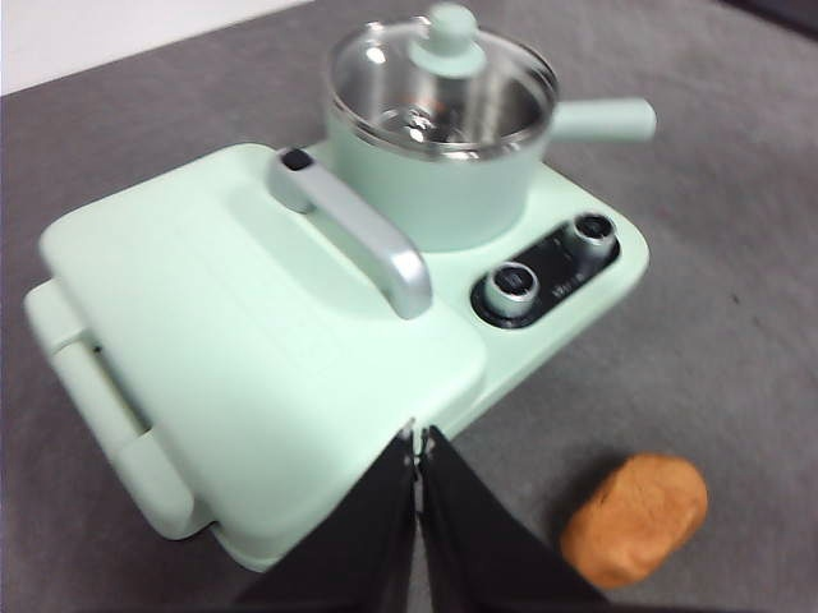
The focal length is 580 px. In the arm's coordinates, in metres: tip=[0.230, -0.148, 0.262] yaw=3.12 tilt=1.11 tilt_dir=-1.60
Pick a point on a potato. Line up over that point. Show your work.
Potato: at (637, 516)
Spot straight below the gripper: below the image
Offset right in the image ≈ 0.119 m
Offset up in the image ≈ 0.071 m
Image right, in the arm's axes = (cos(yaw), sin(yaw)) = (cos(3.12), sin(3.12)) = (-1.000, 0.022)
Image up, in the arm's axes = (-sin(yaw), cos(yaw)) = (-0.022, -1.000)
Move = offset right × image right + offset up × image up = 0.119 × (-1.000, 0.022) + 0.071 × (-0.022, -1.000) = (-0.121, -0.068) m
New position = tip + move = (0.230, -0.148) + (-0.121, -0.068) = (0.109, -0.216) m
Length of the move = √((-0.121)² + (-0.068)²) = 0.139 m
Lined up already (within 0.02 m)? 0.139 ≥ 0.02, so no
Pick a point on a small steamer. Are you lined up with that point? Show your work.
Small steamer: at (440, 167)
Spot straight below the gripper: below the image
Offset right in the image ≈ 0.013 m
Offset up in the image ≈ 0.237 m
Image right, in the arm's axes = (cos(yaw), sin(yaw)) = (cos(3.12), sin(3.12)) = (-1.000, 0.022)
Image up, in the arm's axes = (-sin(yaw), cos(yaw)) = (-0.022, -1.000)
Move = offset right × image right + offset up × image up = 0.013 × (-1.000, 0.022) + 0.237 × (-0.022, -1.000) = (-0.018, -0.237) m
New position = tip + move = (0.230, -0.148) + (-0.018, -0.237) = (0.212, -0.385) m
Length of the move = √((-0.018)² + (-0.237)²) = 0.238 m
Lined up (within 0.02 m)? 0.238 ≥ 0.02, so no
